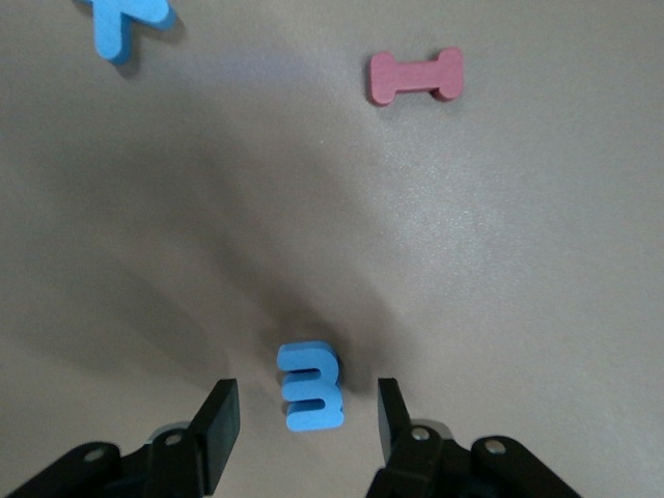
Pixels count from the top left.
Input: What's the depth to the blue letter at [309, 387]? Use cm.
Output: ~15.7 cm.
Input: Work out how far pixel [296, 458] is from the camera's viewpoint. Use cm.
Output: ~17.5 cm.
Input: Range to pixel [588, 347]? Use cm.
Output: ~16.8 cm.
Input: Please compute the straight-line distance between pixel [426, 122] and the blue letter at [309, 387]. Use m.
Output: ~0.110 m.
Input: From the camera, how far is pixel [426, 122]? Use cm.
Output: ~14.7 cm.
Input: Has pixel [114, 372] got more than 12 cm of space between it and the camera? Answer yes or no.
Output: Yes.
